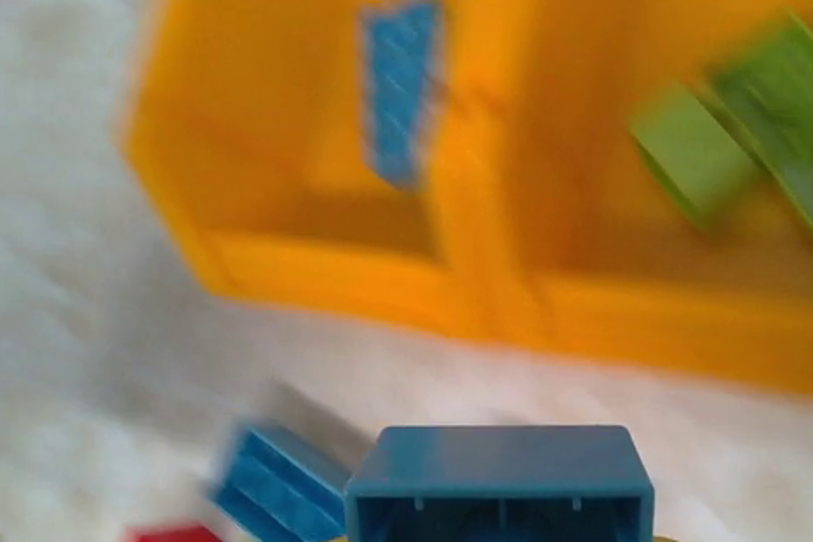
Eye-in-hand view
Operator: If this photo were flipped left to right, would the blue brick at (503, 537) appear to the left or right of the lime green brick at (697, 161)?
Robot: right
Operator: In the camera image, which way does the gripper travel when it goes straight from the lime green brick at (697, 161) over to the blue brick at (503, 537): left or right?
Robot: left
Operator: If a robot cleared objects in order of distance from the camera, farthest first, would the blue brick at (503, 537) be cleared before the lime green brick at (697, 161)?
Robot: no
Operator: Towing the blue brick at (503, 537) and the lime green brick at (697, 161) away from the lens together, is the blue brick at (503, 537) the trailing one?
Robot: yes
